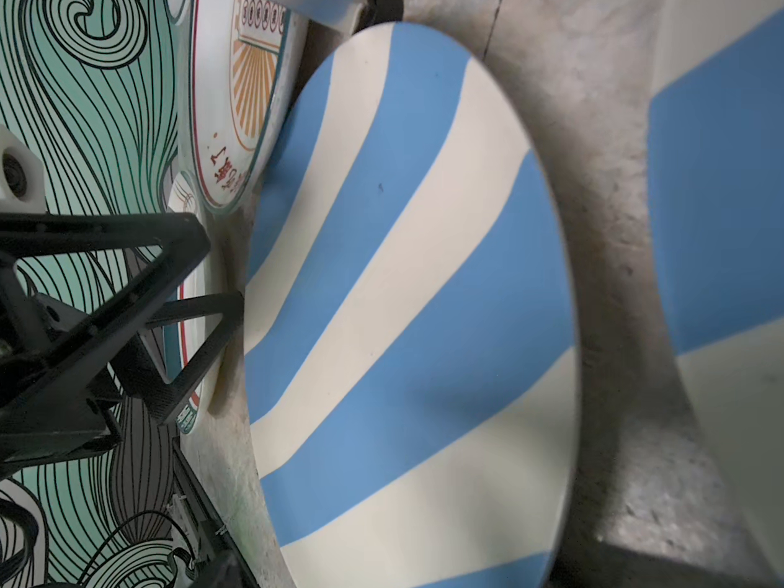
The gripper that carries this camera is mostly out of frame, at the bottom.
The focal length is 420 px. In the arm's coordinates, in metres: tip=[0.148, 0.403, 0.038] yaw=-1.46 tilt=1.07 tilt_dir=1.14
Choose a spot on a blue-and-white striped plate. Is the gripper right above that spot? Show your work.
Blue-and-white striped plate: at (411, 364)
Going straight down, the gripper lands at: (454, 547)
Error right in the image ≈ -0.015 m
Error up in the image ≈ 0.043 m
Image right, in the arm's axes = (cos(yaw), sin(yaw)) = (cos(-1.46), sin(-1.46)) = (0.111, -0.994)
Image up, in the arm's axes = (-sin(yaw), cos(yaw)) = (0.994, 0.111)
Move = error right × image right + error up × image up = -0.015 × (0.111, -0.994) + 0.043 × (0.994, 0.111) = (0.041, 0.020) m
Target = tip + move = (0.148, 0.403) + (0.041, 0.020) = (0.189, 0.423) m
Length of the move = √(0.041² + 0.020²) = 0.046 m
Lined up (within 0.02 m)? 0.046 ≥ 0.02, so no
